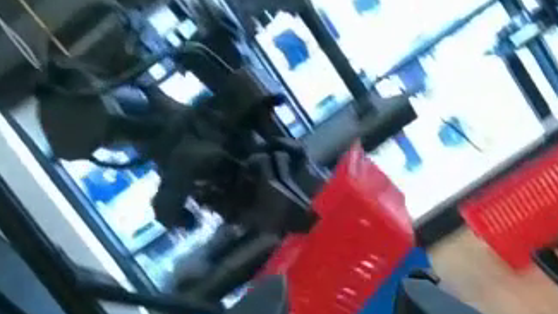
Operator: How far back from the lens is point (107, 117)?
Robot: 1.4 ft
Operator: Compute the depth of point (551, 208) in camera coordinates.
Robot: 1.9 ft
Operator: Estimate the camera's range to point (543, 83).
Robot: 10.0 ft
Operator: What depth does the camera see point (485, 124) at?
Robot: 11.3 ft
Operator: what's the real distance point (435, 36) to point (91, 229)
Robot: 8.5 ft
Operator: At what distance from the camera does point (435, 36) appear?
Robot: 11.7 ft
